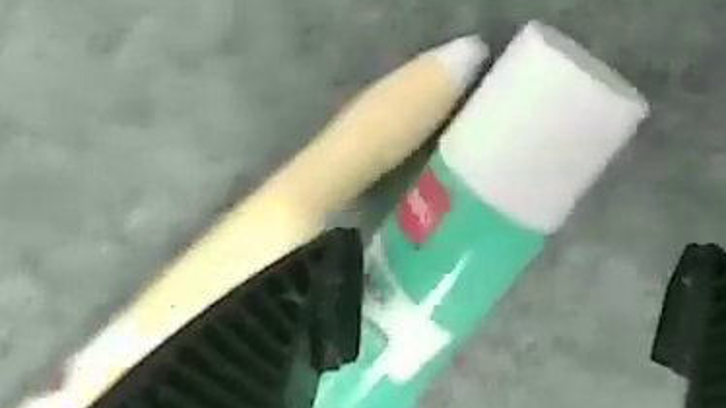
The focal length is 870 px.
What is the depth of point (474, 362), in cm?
14.4
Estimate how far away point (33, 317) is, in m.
0.16
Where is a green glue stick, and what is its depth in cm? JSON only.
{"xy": [468, 206], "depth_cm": 12.3}
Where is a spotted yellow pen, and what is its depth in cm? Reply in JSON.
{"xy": [286, 206], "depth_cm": 14.0}
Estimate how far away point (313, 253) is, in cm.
12.8
